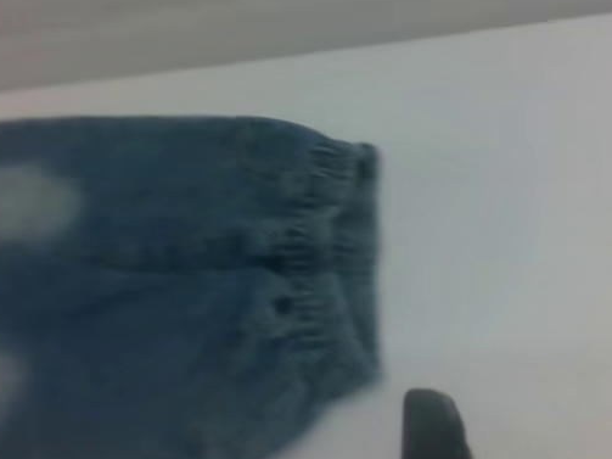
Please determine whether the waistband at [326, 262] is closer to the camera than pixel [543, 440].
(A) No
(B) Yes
(A) No
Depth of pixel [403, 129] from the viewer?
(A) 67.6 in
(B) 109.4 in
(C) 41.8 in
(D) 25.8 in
(D) 25.8 in
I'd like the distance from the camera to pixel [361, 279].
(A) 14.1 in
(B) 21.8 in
(B) 21.8 in
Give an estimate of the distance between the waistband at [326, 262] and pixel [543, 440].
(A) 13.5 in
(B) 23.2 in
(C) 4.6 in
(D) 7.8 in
(D) 7.8 in
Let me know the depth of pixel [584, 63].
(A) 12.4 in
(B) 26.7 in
(B) 26.7 in
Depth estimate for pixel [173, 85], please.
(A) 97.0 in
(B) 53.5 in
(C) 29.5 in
(C) 29.5 in
